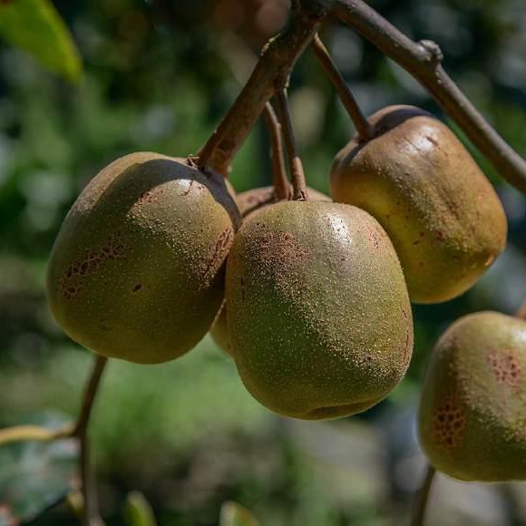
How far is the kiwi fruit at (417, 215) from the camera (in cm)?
55.0
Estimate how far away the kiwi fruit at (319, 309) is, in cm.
50.3
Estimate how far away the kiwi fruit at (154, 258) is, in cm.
51.5
